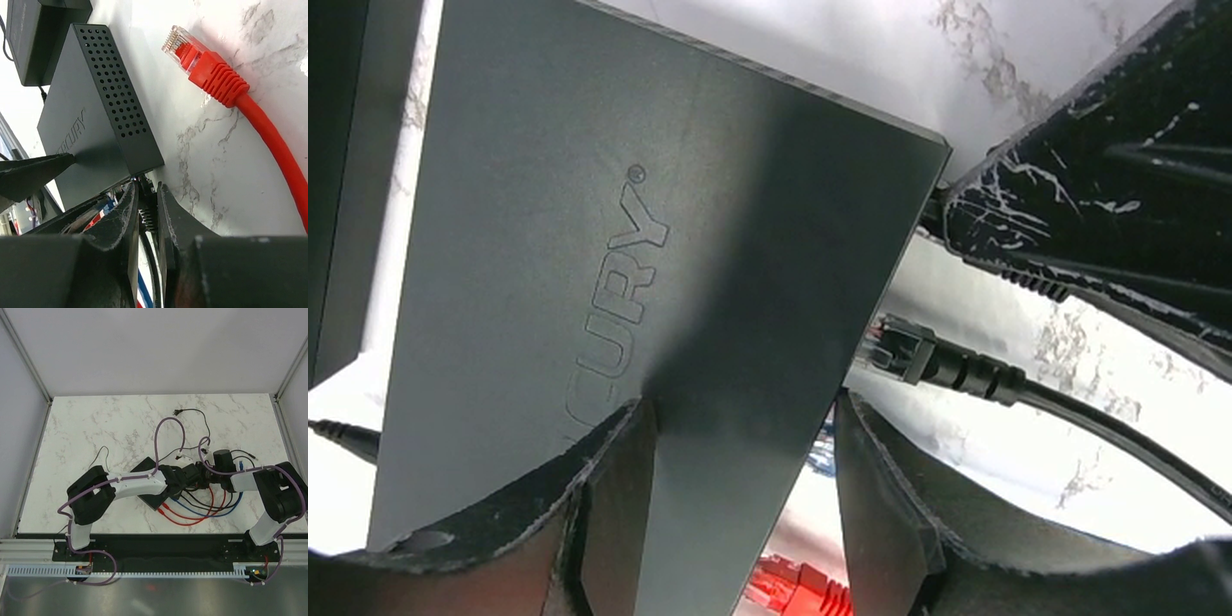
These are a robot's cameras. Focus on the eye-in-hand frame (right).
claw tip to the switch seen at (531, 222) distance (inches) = 2.4
